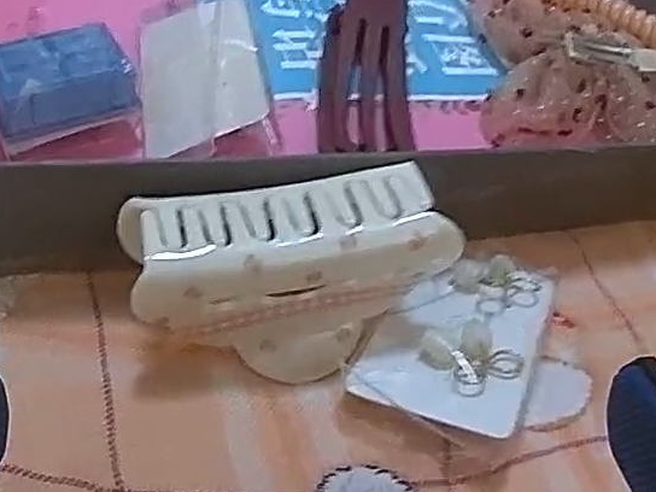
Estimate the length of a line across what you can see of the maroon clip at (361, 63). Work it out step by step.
Physical span ≈ 3.1 cm
Endpoints: (320, 65), (406, 61)
Apparent span = √((406 - 320)² + (65 - 61)²) = 86 px
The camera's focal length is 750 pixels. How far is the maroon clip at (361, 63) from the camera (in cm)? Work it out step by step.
Distance = focal length × physical span / apparent span = 750 × 3.1 / 86 = 27.0 cm
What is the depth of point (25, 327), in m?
0.17
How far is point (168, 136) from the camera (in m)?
0.22
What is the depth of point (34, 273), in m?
0.18
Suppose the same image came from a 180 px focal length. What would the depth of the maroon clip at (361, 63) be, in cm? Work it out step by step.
Distance = focal length × physical span / apparent span = 180 × 3.1 / 86 = 6.5 cm
